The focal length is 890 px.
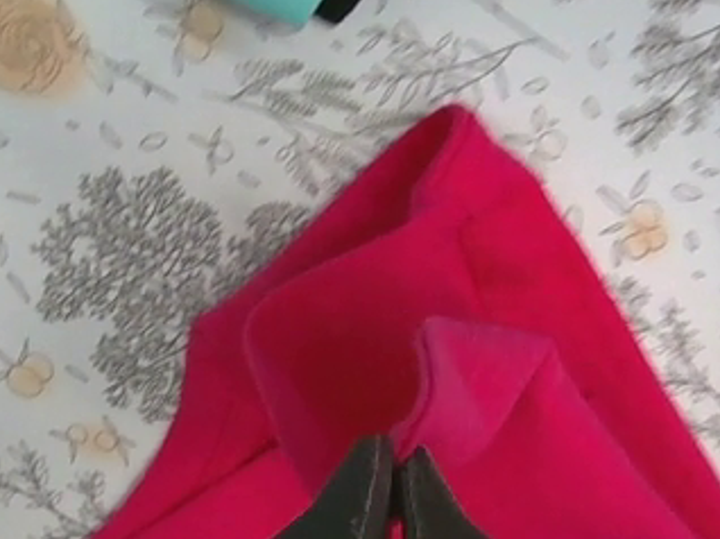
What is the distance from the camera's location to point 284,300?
0.808 ft

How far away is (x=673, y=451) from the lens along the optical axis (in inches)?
10.82

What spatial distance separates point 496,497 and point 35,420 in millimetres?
145

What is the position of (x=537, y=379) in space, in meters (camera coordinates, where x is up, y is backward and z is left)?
(-0.033, -0.259, -0.053)

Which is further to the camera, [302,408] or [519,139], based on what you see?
[519,139]

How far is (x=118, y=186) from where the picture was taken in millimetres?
267

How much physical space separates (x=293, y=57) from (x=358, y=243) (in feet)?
0.184

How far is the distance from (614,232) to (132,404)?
15.8 cm

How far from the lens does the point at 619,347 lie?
26.9 cm

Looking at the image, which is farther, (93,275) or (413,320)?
(93,275)

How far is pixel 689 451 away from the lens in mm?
277

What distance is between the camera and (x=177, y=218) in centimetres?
26.8

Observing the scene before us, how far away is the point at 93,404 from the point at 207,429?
3.6 cm

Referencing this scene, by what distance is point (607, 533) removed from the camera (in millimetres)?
267

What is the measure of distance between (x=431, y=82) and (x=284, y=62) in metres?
0.043

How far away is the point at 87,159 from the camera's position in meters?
0.265

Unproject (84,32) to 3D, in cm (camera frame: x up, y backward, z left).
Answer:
(6.6, -26.0, 7.7)

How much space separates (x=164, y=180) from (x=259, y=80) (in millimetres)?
40

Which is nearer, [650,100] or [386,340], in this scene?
[386,340]

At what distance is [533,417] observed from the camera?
0.260 meters

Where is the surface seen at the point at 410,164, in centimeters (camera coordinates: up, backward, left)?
(3.0, -26.4, -1.5)
